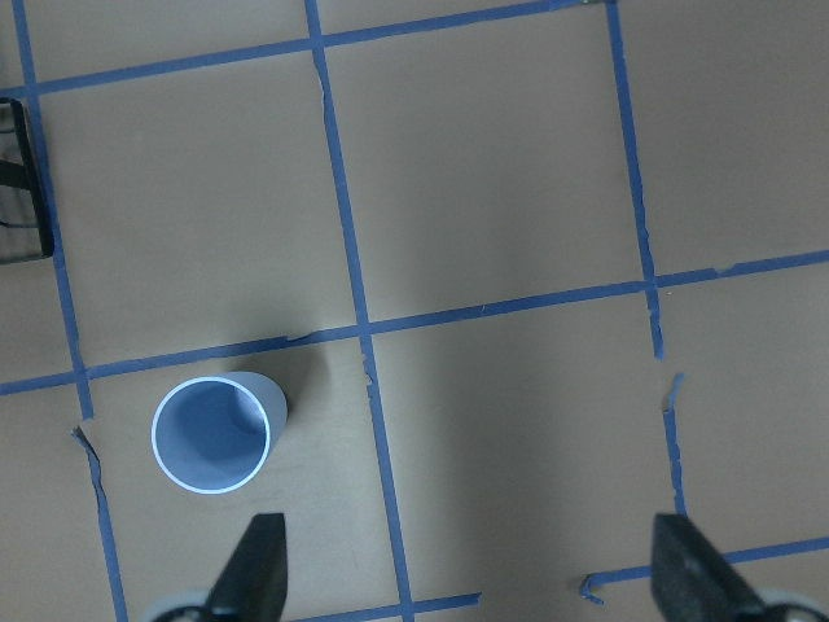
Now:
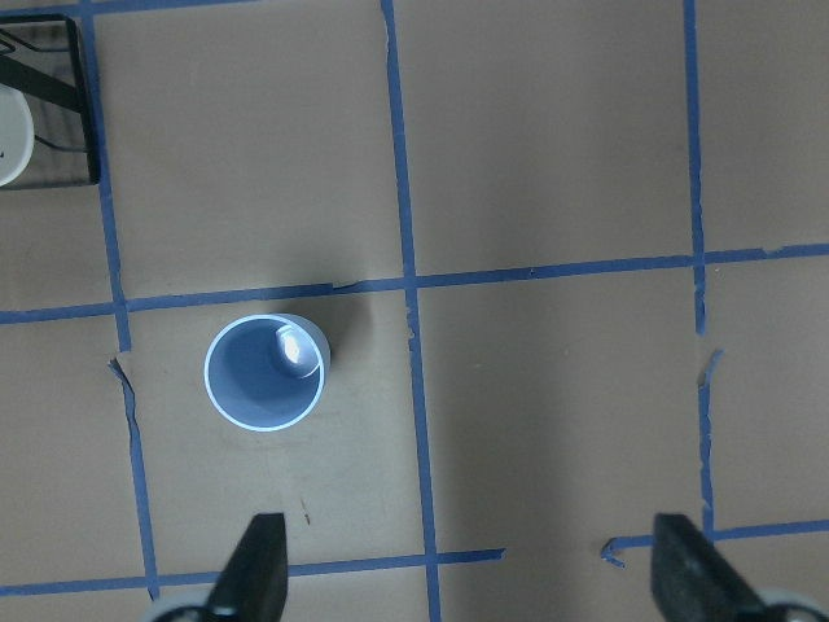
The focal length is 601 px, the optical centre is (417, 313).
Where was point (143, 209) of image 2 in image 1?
[96, 277]
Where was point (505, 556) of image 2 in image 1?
[482, 601]
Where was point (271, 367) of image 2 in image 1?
[231, 425]
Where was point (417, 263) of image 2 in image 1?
[369, 310]
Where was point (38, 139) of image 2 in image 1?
out of view
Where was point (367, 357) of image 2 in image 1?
[326, 406]
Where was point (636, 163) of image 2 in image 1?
[578, 195]
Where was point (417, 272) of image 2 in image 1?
[370, 319]
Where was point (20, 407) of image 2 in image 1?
out of view
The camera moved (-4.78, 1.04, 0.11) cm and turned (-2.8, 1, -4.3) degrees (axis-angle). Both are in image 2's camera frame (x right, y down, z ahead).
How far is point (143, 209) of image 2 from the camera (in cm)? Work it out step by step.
Match in image 1: (96, 277)
Lens distortion: small
Without the rotation = (96, 277) rotated by (2.8, -1, 4.3) degrees = (85, 222)
Disparity in x = 85 - 143 = -58 px
Pixels from centre = 85 - 417 = -332 px
Depth = (focal length · move right - pixels from centre · move ahead) / disparity = (601 · (-4.78) - (-332) · 0.11) / (-58) = (-2872.78 - (-36.52)) / (-58) = -2836.26 / (-58) = 48.9 cm
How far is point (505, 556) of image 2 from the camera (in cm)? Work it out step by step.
Match in image 1: (482, 601)
Lens distortion: small
Without the rotation = (482, 601) rotated by (2.8, -1, 4.3) degrees = (450, 569)
Disparity in x = 450 - 505 = -55 px
Pixels from centre = 450 - 417 = 33 px
Depth = (focal length · move right - pixels from centre · move ahead) / disparity = (601 · (-4.78) - 33 · 0.11) / (-55) = (-2872.78 - 3.63) / (-55) = -2876.41 / (-55) = 52.3 cm
